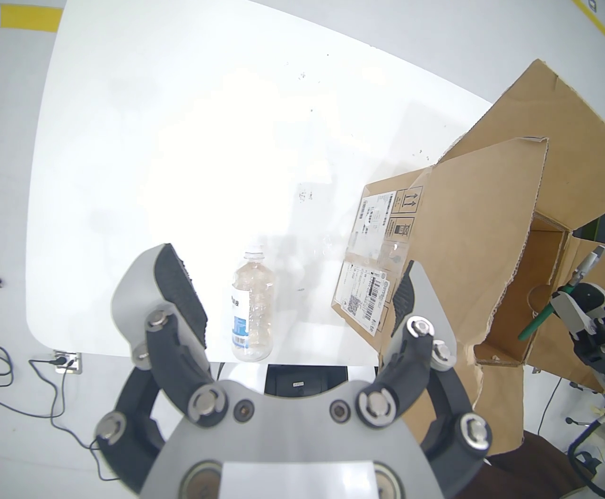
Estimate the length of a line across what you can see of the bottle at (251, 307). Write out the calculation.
Actual span ≈ 18.3 cm
Edge pixels: (251, 361), (253, 245)
Span in the image = √((253 - 251)² + (361 - 245)²) = 116 px
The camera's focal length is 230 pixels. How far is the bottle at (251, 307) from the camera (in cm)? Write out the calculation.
Distance = focal length · actual span / span in the image = 230 · 18.3 / 116 = 36.3 cm
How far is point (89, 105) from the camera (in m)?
0.30
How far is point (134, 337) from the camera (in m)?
0.08
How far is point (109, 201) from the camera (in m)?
0.32
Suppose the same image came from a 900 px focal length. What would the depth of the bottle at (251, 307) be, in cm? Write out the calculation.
Distance = focal length · actual span / span in the image = 900 · 18.3 / 116 = 142.0 cm
